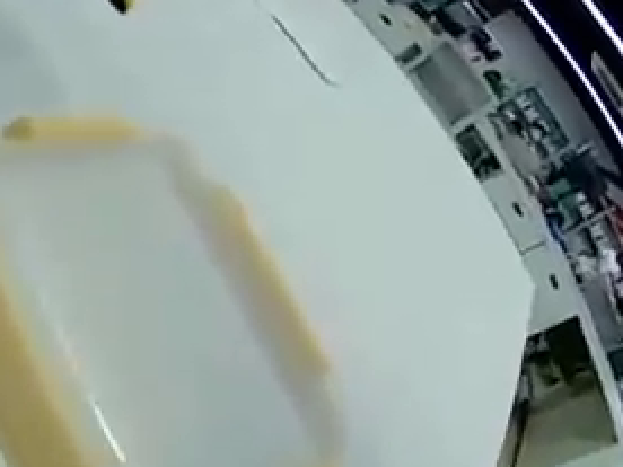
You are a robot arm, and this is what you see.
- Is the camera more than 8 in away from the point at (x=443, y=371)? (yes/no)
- yes
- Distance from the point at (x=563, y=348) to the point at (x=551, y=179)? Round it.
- 122 in
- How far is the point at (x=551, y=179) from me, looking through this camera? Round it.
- 203 in
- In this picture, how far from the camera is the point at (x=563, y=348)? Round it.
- 106 in
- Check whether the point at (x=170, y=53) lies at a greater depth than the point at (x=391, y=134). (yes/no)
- no
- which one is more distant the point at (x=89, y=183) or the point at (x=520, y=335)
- the point at (x=520, y=335)
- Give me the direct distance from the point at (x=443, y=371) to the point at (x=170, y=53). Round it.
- 13 in
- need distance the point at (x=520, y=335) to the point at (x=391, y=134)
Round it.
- 14 in
